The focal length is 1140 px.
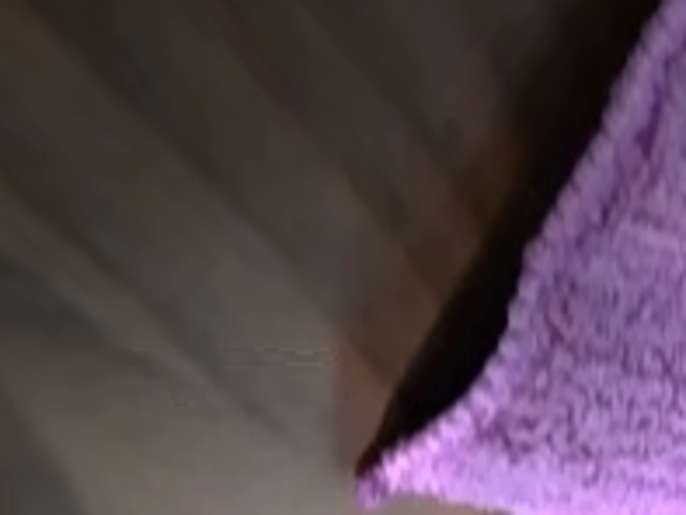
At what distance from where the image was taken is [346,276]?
10.5 cm

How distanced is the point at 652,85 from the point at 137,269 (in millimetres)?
50

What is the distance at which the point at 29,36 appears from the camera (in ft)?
0.264

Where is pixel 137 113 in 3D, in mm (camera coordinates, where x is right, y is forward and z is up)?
(-14, 87, 10)

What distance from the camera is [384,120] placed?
9.8cm

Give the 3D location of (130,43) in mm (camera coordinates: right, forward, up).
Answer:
(-14, 84, 15)

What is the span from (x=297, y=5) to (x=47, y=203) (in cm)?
2.3

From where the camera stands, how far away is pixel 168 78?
8.7cm

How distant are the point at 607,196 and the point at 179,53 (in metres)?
0.045

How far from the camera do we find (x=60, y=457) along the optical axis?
10.1 cm

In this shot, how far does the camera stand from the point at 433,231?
107mm

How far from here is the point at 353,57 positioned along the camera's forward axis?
9.3cm

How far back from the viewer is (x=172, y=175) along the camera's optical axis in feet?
0.299

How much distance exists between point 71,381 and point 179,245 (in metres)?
0.014

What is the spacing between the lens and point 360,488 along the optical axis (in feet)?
0.399

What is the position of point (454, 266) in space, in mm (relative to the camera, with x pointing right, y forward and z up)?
(11, 111, -1)
